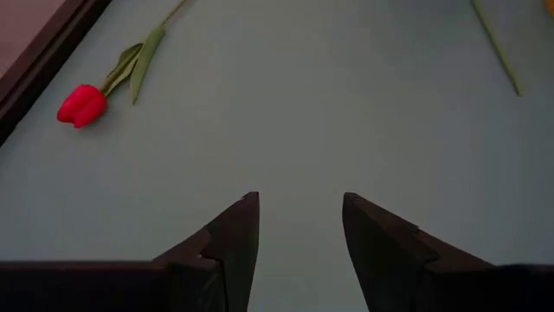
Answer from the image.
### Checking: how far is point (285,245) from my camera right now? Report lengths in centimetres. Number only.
27.4

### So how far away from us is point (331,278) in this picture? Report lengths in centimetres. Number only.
26.6

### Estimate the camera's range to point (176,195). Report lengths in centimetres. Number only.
28.5

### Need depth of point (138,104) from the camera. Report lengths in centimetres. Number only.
31.5

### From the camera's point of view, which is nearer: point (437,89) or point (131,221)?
point (131,221)

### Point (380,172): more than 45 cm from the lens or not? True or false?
false

